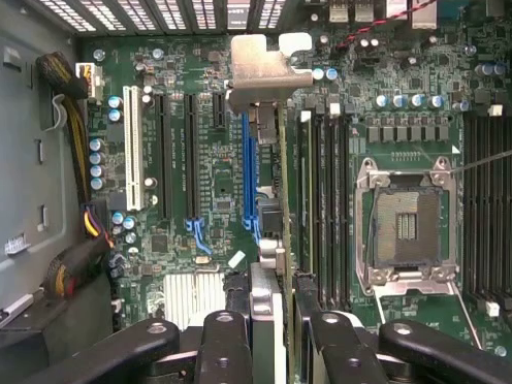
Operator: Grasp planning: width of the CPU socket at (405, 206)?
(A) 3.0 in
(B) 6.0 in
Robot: A
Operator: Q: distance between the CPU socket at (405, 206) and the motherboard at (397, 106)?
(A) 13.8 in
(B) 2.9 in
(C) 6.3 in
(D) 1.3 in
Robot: B
